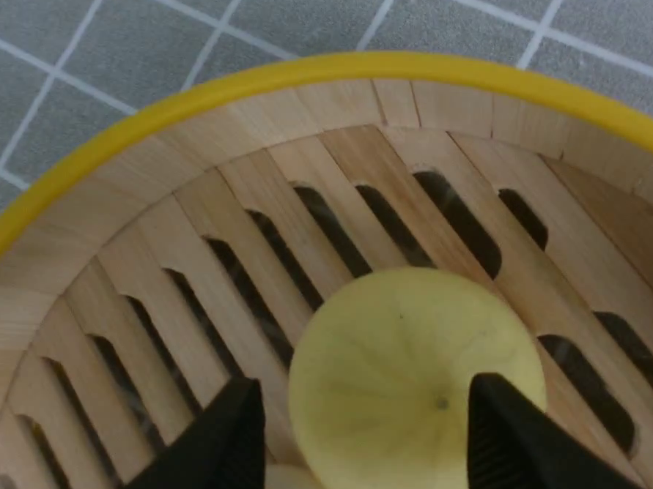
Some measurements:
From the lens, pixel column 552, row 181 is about 173 mm away.
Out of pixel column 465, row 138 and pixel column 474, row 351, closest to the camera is pixel column 474, row 351.
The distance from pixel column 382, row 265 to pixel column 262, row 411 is 75 mm.
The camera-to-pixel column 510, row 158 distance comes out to 178 mm.
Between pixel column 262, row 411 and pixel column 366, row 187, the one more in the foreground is pixel column 262, row 411.
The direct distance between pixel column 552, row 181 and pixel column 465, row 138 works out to 26 mm.
